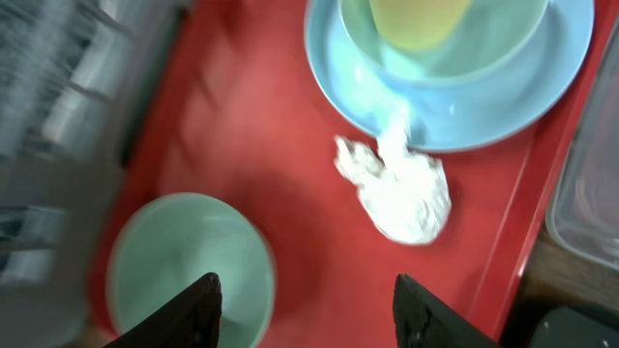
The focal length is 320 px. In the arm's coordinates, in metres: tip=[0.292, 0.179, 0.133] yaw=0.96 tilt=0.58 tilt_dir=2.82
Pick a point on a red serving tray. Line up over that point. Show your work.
Red serving tray: pixel (237, 145)
Going straight down, the gripper lands at: (341, 243)
Gap right in the image ≈ -0.086 m
Gap up in the image ≈ 0.078 m
Image right, in the arm's axes = (cos(yaw), sin(yaw)) = (cos(0.96), sin(0.96)) = (0.574, 0.819)
Image up, in the arm's axes = (-sin(yaw), cos(yaw)) = (-0.819, 0.574)
Move = gap right * image right + gap up * image up = -0.086 * (0.574, 0.819) + 0.078 * (-0.819, 0.574) = (-0.113, -0.026) m
Target = tip + move = (0.292, 0.179) + (-0.113, -0.026) = (0.179, 0.153) m
Length of the move = sqrt((-0.113)^2 + (-0.026)^2) = 0.116 m
Lined up before the move (within 0.02 m)? 0.116 >= 0.02, so no
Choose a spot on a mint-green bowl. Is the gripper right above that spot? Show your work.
Mint-green bowl: pixel (188, 237)
Going straight down, the gripper lands at: (341, 243)
Gap right in the image ≈ -0.119 m
Gap up in the image ≈ 0.002 m
Image right, in the arm's axes = (cos(yaw), sin(yaw)) = (cos(0.96), sin(0.96)) = (0.574, 0.819)
Image up, in the arm's axes = (-sin(yaw), cos(yaw)) = (-0.819, 0.574)
Move = gap right * image right + gap up * image up = -0.119 * (0.574, 0.819) + 0.002 * (-0.819, 0.574) = (-0.070, -0.096) m
Target = tip + move = (0.292, 0.179) + (-0.070, -0.096) = (0.222, 0.083) m
Length of the move = sqrt((-0.070)^2 + (-0.096)^2) = 0.119 m
Lined up (within 0.02 m)? 0.119 >= 0.02, so no
